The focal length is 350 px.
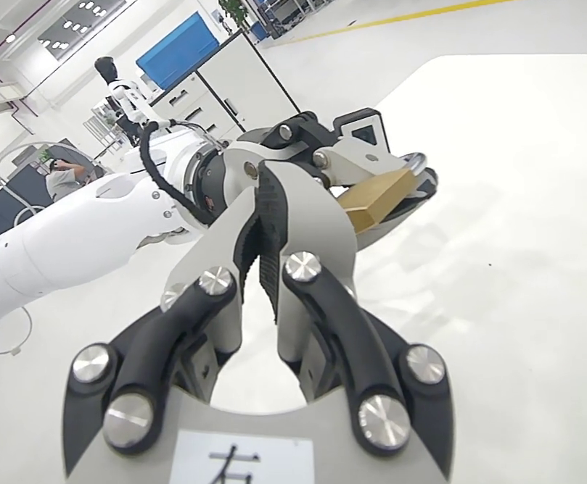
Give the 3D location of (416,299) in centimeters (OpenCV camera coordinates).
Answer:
(10.2, 4.6, 31.5)

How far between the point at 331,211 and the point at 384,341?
3.9 cm

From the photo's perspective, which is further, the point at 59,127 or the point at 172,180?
the point at 59,127

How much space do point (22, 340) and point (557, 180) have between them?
434.4 cm

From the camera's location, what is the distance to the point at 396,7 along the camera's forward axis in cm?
351.6

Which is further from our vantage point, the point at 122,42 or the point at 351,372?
the point at 122,42

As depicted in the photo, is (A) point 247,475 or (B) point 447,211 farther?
(B) point 447,211

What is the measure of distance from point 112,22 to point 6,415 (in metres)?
6.170

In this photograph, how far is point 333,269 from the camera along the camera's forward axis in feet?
0.339

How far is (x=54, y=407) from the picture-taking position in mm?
2178

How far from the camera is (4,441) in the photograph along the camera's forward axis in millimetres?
2254

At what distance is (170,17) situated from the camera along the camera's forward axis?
18.725ft

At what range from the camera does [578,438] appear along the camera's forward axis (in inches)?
7.96

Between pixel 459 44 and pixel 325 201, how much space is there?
271.3cm

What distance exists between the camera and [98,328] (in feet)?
8.487

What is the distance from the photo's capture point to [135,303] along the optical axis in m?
2.496

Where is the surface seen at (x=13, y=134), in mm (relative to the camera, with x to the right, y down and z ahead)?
(-4995, -1871, 5356)

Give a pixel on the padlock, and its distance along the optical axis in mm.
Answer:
[378, 196], 156 mm
